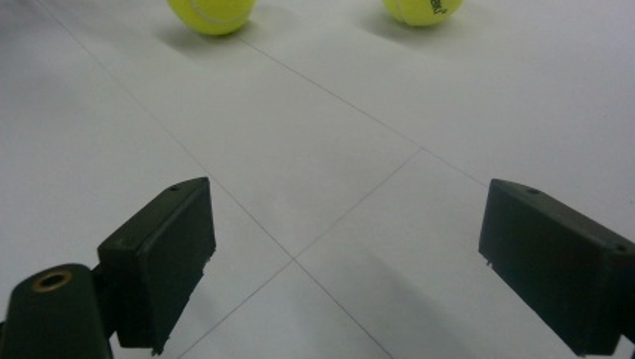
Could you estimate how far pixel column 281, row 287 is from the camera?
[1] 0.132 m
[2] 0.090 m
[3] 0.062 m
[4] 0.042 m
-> [1]
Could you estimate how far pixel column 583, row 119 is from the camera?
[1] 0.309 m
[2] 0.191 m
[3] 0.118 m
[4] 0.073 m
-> [2]
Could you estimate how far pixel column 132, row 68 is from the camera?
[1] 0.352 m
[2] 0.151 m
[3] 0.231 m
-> [3]
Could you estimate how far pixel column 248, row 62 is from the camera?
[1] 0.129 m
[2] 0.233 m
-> [2]
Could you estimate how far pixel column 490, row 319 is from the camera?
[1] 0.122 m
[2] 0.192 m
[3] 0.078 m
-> [1]
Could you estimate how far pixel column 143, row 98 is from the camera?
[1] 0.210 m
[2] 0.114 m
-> [1]
